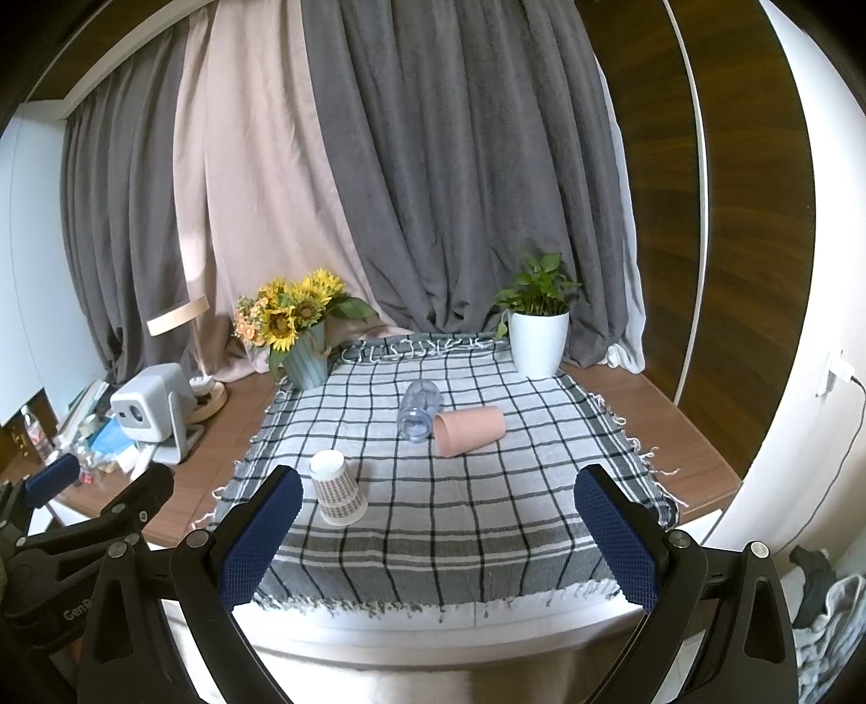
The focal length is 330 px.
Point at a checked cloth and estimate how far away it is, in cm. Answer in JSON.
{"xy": [485, 524], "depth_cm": 41.0}
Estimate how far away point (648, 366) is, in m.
0.688
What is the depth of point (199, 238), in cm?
68.9
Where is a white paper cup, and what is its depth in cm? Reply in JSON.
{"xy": [341, 502], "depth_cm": 41.0}
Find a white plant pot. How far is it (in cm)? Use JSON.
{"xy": [536, 336], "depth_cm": 68.3}
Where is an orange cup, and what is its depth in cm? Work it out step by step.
Location: (461, 431)
Edges: (434, 437), (504, 423)
Apparent size = sqrt((504 - 434)**2 + (437 - 423)**2) = 71 px
Physical size ~ 11.7 cm
Depth = focal length * physical size / apparent size = 330 * 11.7 / 71 = 54.4 cm
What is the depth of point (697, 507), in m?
0.361
